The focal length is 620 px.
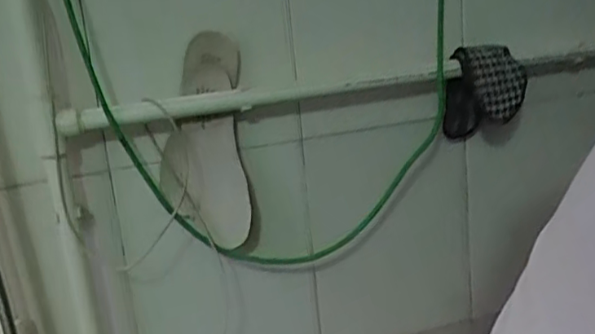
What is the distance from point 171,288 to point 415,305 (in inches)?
15.17

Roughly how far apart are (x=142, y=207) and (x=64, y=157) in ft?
0.349

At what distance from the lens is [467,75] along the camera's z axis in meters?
0.815

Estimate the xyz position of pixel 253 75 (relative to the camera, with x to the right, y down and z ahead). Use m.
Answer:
(-0.055, -0.115, 0.779)

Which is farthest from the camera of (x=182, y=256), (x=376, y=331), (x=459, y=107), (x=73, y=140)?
(x=376, y=331)

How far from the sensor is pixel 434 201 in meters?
0.896

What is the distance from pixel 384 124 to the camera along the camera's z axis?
87.8 centimetres

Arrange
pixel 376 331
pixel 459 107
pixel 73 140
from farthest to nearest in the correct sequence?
pixel 376 331 > pixel 459 107 > pixel 73 140

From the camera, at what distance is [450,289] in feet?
3.194

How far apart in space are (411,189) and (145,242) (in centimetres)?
36.9

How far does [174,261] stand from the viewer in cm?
77.0

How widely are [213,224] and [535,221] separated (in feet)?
1.875

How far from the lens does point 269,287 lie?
852mm

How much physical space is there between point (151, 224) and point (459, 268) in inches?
19.17

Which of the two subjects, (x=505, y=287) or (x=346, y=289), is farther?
(x=505, y=287)

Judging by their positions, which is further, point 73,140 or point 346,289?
point 346,289

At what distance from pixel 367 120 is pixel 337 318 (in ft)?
0.965

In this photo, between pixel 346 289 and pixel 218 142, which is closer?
pixel 218 142

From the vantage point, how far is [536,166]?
100.4cm

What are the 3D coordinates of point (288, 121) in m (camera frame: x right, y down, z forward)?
(-0.011, -0.059, 0.807)

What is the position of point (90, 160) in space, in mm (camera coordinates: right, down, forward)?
(-246, -7, 736)

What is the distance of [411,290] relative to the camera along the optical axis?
0.950 m

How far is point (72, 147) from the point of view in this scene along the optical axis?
0.697 metres
